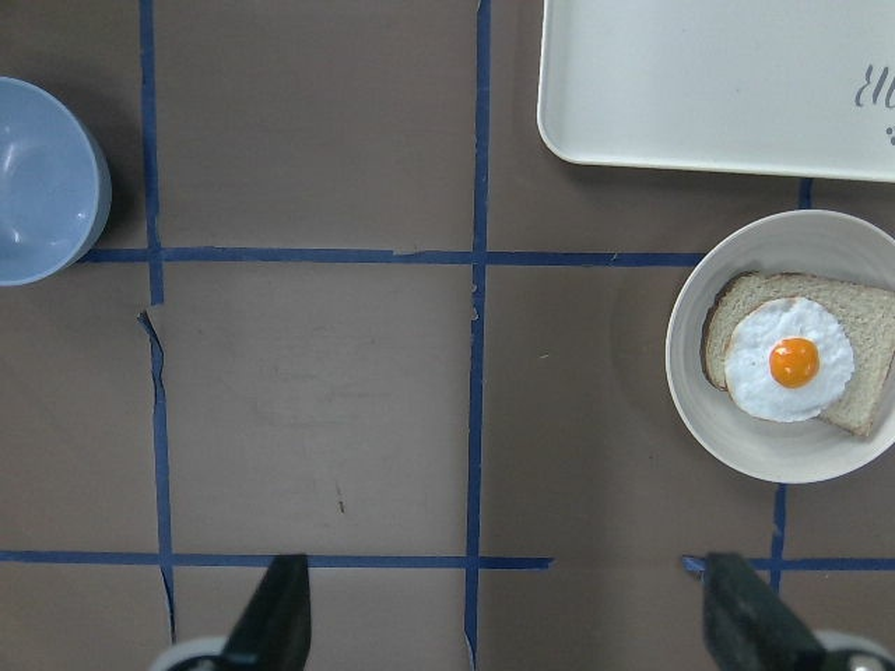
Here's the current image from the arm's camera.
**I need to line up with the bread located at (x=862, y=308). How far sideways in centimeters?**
right by 28.7 cm

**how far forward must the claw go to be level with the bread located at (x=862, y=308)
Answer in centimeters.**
~31.6 cm

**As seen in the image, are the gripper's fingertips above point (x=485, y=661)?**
yes

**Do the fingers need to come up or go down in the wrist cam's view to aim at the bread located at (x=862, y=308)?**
up

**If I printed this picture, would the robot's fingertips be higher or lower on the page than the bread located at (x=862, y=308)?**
lower

